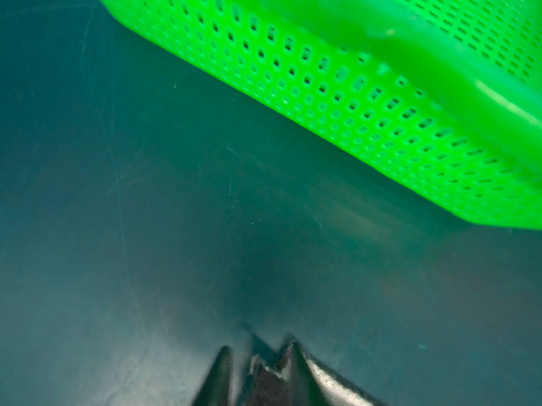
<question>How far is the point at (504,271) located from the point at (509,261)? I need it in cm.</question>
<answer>0.8</answer>
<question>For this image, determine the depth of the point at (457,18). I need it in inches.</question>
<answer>7.3</answer>
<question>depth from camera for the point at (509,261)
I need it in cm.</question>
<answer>16.4</answer>
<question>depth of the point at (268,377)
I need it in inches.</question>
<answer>5.0</answer>
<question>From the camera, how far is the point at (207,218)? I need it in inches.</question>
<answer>5.5</answer>
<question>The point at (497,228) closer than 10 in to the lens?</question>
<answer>Yes</answer>
